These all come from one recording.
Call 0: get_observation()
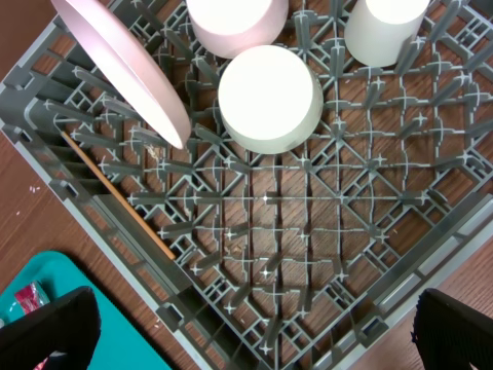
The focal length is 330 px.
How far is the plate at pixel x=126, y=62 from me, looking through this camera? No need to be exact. ~0.26 m
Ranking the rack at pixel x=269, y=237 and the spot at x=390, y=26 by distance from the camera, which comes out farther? The rack at pixel x=269, y=237
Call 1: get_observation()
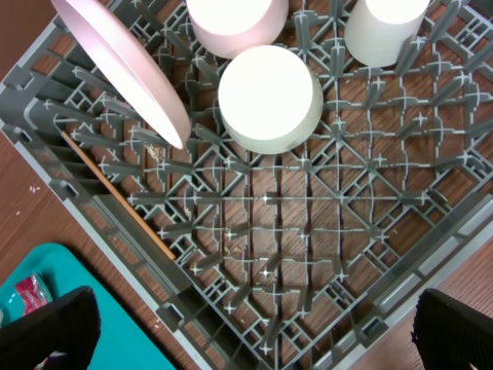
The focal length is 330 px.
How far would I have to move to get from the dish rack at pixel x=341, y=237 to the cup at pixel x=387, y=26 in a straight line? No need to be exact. ~0.23 m
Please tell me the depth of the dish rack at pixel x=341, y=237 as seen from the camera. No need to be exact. ~0.40 m
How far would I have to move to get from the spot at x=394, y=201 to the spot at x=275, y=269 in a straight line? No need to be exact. ~0.16 m
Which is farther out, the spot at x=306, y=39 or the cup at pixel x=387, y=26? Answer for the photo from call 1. The spot at x=306, y=39
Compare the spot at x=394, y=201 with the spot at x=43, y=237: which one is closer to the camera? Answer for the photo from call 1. The spot at x=394, y=201
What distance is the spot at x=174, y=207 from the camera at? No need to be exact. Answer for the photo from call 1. ~0.44 m
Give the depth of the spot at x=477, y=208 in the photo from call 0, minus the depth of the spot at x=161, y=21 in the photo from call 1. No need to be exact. -0.15 m
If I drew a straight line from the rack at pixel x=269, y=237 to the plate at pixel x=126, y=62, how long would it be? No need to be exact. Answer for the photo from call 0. ~0.26 m
